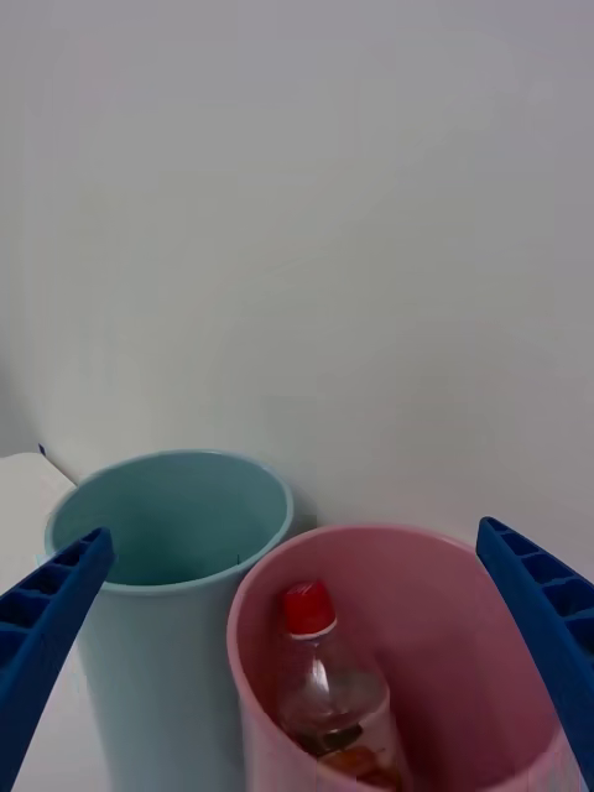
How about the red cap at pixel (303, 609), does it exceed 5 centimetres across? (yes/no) No
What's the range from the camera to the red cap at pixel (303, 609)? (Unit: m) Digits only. 0.279
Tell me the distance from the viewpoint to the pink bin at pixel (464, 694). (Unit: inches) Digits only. 11.7
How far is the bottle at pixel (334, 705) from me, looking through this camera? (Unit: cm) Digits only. 25.9
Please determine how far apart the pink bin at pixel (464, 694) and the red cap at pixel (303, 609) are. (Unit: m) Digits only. 0.119
